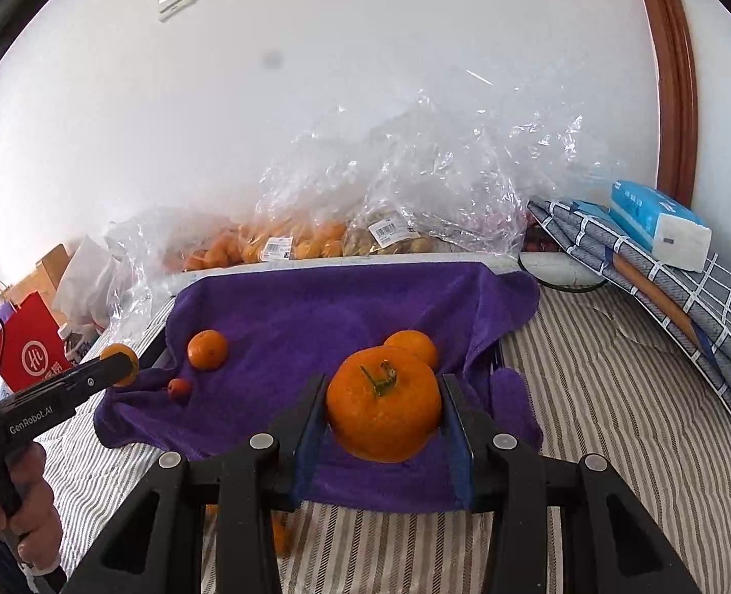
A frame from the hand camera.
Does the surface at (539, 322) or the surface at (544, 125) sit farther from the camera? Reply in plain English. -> Between the surface at (539, 322) and the surface at (544, 125), the more distant from the lens is the surface at (539, 322).
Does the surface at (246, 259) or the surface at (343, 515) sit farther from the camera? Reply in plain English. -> Between the surface at (246, 259) and the surface at (343, 515), the more distant from the lens is the surface at (246, 259).
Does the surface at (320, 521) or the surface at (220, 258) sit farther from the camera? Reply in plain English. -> Between the surface at (320, 521) and the surface at (220, 258), the more distant from the lens is the surface at (220, 258).
